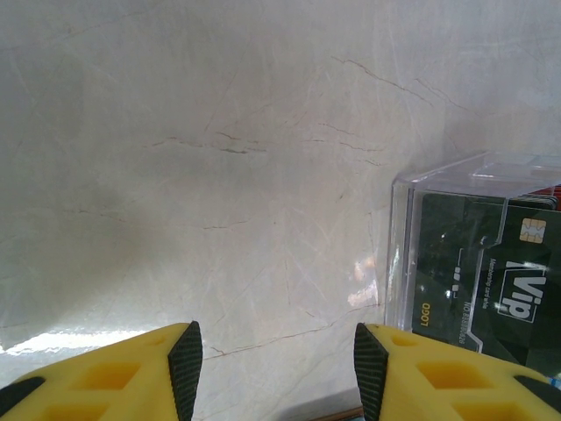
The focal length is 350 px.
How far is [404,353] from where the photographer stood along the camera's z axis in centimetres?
7.1

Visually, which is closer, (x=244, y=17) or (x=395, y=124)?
(x=244, y=17)

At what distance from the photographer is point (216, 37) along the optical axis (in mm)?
104

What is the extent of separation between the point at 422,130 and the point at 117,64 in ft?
0.477

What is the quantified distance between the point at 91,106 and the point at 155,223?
3.8 centimetres

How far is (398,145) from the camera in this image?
0.167 metres

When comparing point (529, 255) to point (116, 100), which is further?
point (529, 255)

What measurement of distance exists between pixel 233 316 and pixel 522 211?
135mm

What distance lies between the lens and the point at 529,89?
0.234 metres

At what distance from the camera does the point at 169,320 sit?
119 mm

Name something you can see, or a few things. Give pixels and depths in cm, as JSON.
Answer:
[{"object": "black card", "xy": [465, 281], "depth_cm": 17.7}, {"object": "tray", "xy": [399, 254], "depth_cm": 19.2}]

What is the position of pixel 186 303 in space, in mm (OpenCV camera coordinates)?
(-32, 32, 121)

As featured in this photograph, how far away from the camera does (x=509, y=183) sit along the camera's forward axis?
6.92 inches

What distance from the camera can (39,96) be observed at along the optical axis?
83mm

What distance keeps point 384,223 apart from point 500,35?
133mm

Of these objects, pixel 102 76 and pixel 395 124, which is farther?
pixel 395 124

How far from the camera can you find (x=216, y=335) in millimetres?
133

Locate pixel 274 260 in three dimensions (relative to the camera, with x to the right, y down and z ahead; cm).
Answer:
(0.0, 2.0, 14.0)
